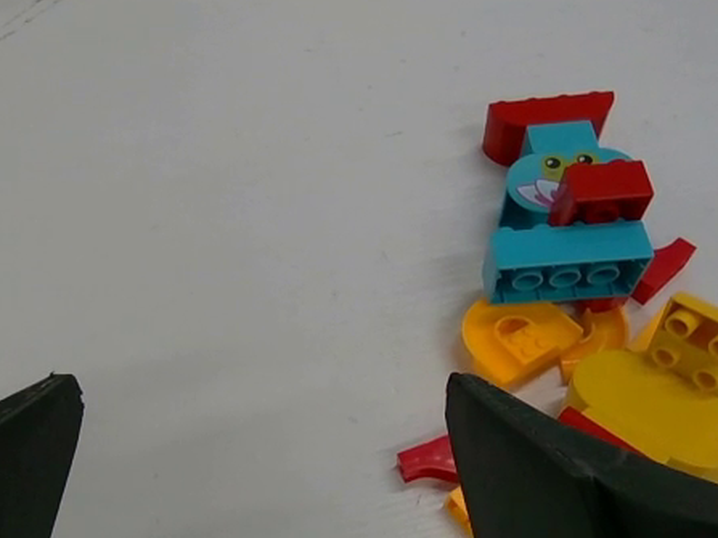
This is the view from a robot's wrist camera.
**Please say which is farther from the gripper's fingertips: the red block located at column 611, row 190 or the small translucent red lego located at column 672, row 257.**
small translucent red lego

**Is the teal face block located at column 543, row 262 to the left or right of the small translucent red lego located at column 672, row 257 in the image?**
left

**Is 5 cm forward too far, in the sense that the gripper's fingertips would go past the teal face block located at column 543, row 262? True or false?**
false

